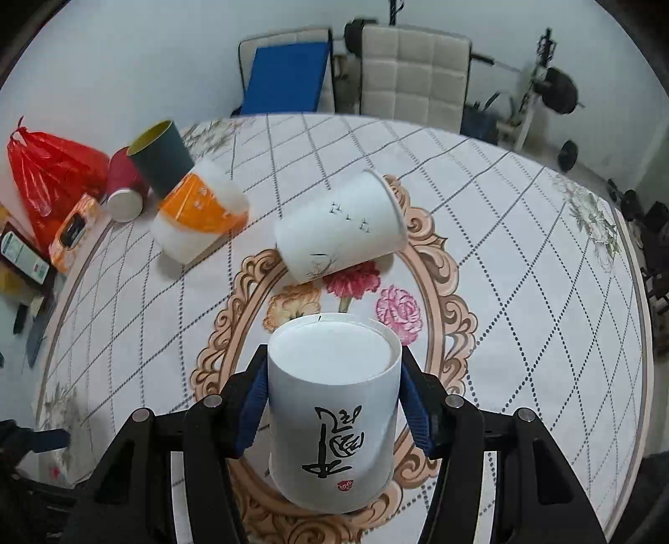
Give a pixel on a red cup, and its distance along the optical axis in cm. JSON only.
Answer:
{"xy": [123, 188], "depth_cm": 24.3}

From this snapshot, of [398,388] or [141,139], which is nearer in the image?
[398,388]

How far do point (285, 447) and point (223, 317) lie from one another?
13.1cm

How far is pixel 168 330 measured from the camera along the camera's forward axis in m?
0.19

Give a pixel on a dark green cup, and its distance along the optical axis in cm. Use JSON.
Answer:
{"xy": [161, 159], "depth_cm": 21.7}

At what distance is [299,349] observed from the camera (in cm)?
9.4

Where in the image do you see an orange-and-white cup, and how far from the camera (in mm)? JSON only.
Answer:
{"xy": [199, 218], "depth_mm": 196}

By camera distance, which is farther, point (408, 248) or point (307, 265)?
point (408, 248)

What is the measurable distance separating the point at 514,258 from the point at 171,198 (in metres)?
0.31

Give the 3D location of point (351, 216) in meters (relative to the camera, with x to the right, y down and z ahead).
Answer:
(0.012, -0.040, 0.149)

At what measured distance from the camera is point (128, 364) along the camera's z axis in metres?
0.18

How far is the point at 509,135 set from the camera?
1.34 metres

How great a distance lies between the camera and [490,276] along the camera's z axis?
18.4 cm

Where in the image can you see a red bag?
(46,176)

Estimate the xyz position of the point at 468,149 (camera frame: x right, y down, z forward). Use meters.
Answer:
(0.177, -0.174, 0.265)

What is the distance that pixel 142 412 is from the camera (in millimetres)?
58

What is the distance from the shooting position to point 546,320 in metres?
0.16

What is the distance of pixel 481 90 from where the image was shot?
120.8 centimetres

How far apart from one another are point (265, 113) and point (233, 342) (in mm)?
822

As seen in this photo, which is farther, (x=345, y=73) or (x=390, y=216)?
(x=345, y=73)

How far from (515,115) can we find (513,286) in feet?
6.62
